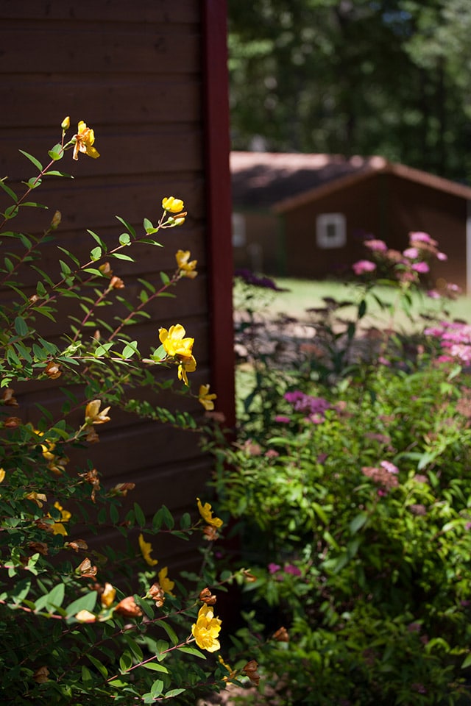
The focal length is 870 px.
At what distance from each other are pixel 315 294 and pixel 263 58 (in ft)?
34.6

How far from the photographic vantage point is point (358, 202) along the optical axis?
21.3 m

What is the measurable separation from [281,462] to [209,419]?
30 centimetres

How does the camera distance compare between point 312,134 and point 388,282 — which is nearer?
point 388,282

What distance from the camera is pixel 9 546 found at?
5.34ft

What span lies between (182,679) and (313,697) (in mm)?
1069

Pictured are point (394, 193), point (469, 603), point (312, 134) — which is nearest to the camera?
point (469, 603)

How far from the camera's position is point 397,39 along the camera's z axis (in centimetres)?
2503

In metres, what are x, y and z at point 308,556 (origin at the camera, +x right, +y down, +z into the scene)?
(0.25, 0.71, 3.01)

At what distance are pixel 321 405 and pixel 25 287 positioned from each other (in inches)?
40.3

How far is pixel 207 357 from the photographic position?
10.2ft

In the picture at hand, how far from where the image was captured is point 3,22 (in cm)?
254

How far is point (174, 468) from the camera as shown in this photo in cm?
310

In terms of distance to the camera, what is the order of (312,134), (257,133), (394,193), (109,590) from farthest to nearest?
(312,134)
(257,133)
(394,193)
(109,590)

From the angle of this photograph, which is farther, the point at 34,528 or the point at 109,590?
the point at 34,528

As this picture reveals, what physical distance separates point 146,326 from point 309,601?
1.08 m

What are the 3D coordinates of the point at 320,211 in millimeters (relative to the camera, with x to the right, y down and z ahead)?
(2094, -3489, 21391)

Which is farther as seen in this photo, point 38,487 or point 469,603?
point 469,603

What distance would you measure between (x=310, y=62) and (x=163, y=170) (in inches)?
936

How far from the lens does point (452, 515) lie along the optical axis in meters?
2.88

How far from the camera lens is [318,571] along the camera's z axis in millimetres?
3006

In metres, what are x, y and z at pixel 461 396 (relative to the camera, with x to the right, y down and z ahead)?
(0.78, 0.15, 2.98)

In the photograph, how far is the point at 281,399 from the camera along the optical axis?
11.0 feet
